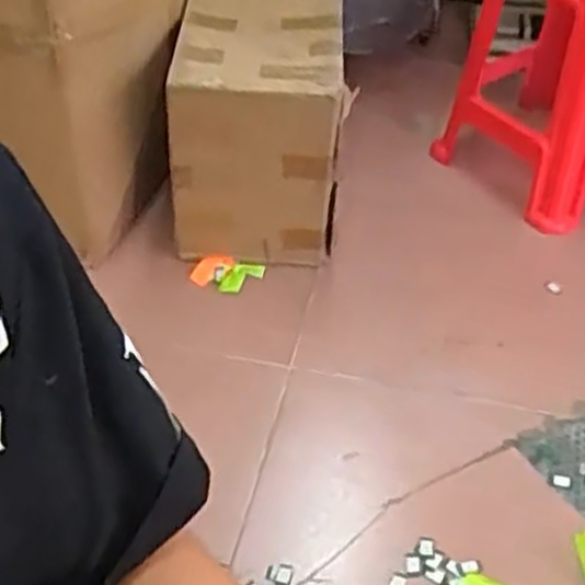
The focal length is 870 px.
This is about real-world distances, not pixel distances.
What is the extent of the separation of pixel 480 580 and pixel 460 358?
0.45 metres

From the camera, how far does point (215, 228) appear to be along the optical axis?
5.522 ft

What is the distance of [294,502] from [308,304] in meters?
0.44

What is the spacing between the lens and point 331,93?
1.50 m

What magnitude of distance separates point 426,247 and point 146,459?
1.46 meters

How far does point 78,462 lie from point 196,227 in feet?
4.44

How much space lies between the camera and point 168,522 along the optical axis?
39.2 centimetres

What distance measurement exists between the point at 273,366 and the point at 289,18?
25.88 inches

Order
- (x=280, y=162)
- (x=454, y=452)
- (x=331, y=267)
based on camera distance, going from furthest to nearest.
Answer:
(x=331, y=267)
(x=280, y=162)
(x=454, y=452)

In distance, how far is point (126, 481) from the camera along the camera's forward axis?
14.68 inches

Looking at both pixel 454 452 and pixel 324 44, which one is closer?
pixel 454 452

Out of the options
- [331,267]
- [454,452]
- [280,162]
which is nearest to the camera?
[454,452]

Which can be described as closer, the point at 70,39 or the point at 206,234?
the point at 70,39

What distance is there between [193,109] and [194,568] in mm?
1207

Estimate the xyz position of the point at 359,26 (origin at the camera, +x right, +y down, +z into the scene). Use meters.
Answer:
(0.177, -0.694, 2.286)

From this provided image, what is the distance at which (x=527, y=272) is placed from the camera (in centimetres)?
173.9

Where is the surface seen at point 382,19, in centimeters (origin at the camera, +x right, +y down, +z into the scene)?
(23.8, -71.9, 230.2)

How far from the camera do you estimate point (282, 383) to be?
1.53 meters

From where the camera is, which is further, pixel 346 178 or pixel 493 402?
pixel 346 178

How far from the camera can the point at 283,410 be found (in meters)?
1.50

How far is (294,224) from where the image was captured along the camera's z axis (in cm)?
168.1

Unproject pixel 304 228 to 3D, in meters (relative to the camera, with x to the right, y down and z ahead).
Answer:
(0.023, -0.125, 1.696)

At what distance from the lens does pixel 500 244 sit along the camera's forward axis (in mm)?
1800
